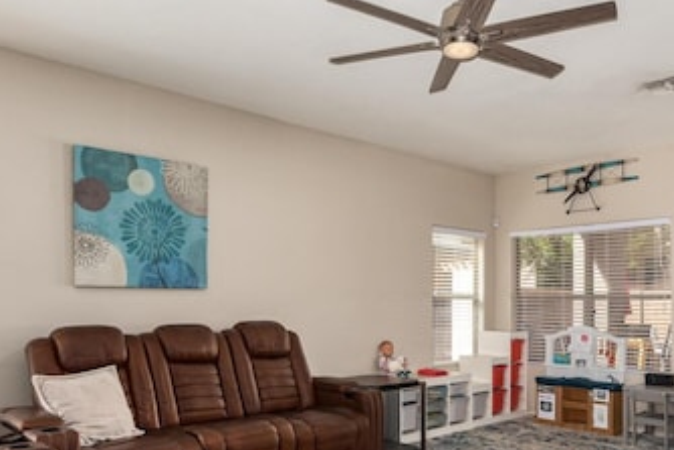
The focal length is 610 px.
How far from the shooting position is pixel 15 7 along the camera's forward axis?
11.1ft

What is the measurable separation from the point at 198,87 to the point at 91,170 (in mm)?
909

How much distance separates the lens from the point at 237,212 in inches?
189

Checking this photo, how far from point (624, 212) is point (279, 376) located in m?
3.67

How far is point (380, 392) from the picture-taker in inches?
170

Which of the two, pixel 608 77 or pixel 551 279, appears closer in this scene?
pixel 608 77

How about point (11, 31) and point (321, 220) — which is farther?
point (321, 220)

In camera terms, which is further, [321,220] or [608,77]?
[321,220]

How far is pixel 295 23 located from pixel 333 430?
2467mm

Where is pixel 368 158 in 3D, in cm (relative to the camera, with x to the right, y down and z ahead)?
(31, -59, 576)

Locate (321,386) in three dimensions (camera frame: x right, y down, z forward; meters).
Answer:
(-0.11, 1.22, 4.53)

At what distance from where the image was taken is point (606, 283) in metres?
5.87

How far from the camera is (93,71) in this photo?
4.28 m

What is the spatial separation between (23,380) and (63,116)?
1.64 m

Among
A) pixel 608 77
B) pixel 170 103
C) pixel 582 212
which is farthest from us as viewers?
pixel 582 212

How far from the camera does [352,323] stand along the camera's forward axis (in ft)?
17.8

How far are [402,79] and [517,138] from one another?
177 centimetres

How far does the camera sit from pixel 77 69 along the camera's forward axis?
423 centimetres

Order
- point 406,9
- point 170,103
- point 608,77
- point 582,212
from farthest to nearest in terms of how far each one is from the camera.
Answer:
point 582,212, point 170,103, point 608,77, point 406,9

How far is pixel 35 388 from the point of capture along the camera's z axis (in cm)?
346

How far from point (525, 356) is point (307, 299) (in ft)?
9.13

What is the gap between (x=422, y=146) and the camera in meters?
5.80

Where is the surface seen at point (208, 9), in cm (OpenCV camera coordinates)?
(-62, -105, 330)
